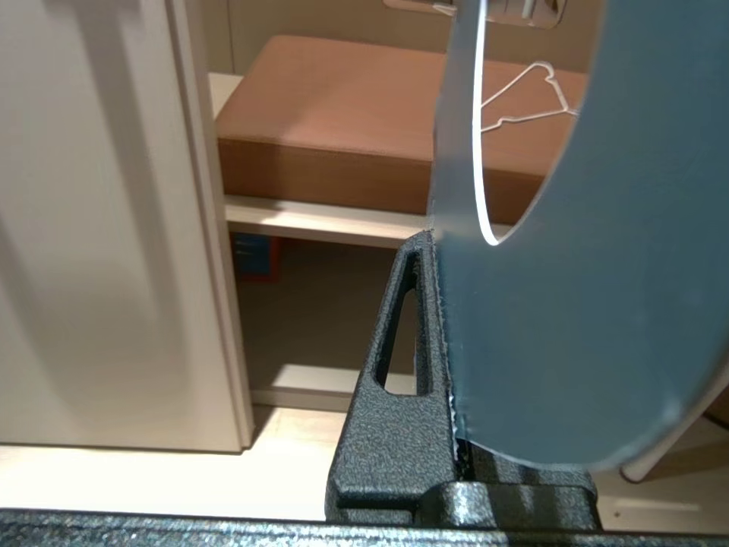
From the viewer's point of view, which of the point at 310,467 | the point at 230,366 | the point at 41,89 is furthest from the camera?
the point at 310,467

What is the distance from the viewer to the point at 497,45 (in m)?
0.965

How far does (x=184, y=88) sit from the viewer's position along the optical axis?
0.453 meters

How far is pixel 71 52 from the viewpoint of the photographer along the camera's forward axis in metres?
0.430

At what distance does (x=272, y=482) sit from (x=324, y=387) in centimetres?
17.8

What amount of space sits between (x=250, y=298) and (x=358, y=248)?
28.9 cm

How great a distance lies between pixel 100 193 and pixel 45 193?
5.7 cm

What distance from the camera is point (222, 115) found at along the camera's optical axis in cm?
68.0

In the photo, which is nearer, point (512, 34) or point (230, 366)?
point (230, 366)

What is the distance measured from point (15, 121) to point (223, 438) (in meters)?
0.550

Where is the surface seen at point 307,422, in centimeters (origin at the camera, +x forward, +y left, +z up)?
(90.6, 10.2, -27.4)

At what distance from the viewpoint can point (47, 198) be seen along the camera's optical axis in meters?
0.527

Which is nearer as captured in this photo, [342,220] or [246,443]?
[342,220]

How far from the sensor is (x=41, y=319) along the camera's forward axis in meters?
0.644

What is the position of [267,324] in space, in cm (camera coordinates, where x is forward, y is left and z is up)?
(98.8, 19.1, -10.0)

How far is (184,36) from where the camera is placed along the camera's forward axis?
0.429 meters

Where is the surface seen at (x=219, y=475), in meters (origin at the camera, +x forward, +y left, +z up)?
(0.830, 0.242, -0.338)

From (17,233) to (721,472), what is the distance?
1.191m

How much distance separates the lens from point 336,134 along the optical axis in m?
0.657

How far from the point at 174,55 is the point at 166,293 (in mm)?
289

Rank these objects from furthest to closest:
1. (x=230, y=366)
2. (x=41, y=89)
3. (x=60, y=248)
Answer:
(x=230, y=366) > (x=60, y=248) > (x=41, y=89)

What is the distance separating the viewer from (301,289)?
106.7cm
